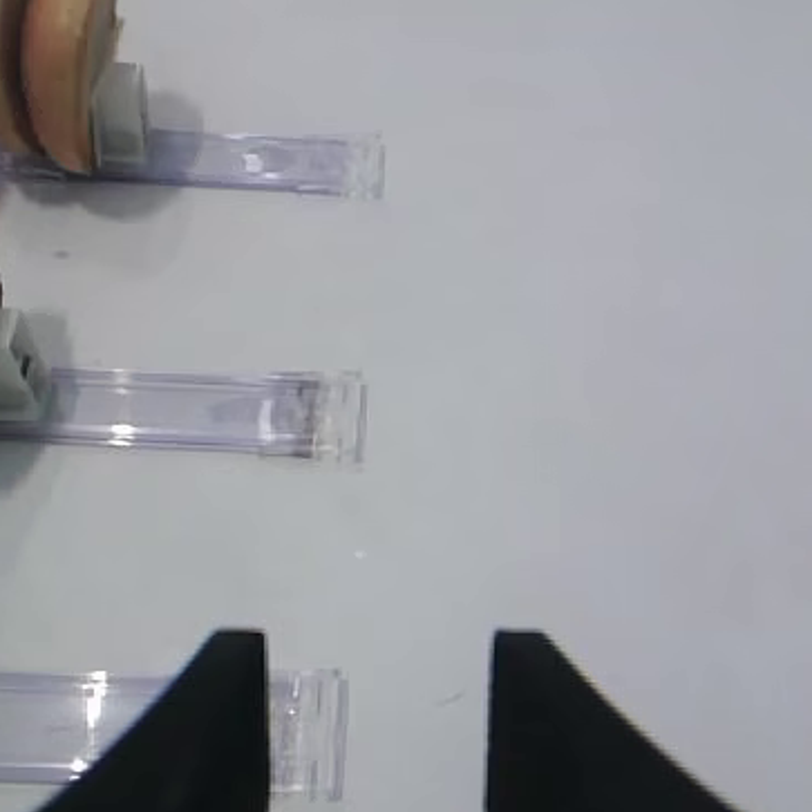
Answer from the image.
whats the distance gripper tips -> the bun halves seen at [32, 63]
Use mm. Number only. 376
